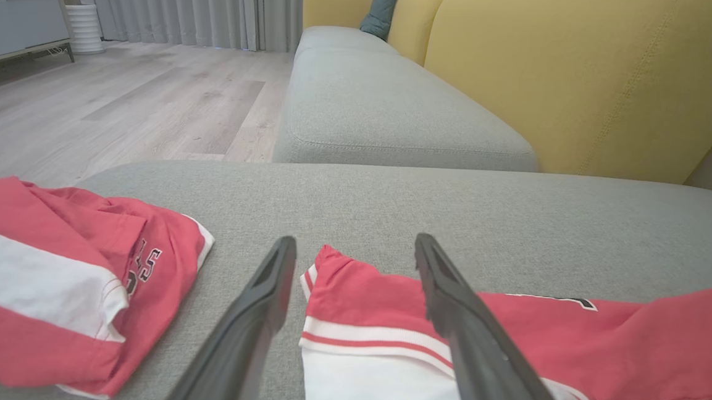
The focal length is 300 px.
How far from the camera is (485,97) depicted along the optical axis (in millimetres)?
948

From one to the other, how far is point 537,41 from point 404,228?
0.733 metres

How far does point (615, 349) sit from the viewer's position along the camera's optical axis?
17.0 cm

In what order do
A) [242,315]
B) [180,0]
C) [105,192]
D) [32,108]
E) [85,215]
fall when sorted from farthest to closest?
[180,0], [32,108], [105,192], [85,215], [242,315]

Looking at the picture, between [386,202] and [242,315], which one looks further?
[386,202]

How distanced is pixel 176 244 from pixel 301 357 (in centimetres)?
12.7

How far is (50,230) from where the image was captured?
0.181m

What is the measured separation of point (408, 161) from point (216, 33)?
3.526 m

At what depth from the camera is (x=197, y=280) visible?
8.45 inches

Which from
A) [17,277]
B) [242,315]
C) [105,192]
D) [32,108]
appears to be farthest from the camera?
[32,108]

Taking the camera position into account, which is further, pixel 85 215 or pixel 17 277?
pixel 85 215

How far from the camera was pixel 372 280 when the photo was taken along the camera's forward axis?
0.187m

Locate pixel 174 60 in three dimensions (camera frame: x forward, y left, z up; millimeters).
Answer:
(2565, 1536, 1181)

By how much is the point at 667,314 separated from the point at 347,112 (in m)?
0.568

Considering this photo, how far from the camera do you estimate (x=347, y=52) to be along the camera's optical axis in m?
1.296

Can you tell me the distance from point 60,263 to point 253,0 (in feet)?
12.039

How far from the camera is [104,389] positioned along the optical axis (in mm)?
141

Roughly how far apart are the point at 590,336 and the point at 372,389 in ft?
0.491

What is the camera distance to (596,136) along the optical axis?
1.918ft

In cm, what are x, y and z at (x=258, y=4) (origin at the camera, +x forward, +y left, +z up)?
(316.1, 100.2, 201.2)

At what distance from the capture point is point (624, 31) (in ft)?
1.743

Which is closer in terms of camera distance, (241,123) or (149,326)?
(149,326)

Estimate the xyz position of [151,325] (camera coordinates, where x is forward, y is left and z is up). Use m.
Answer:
(0.173, 0.123, -0.075)
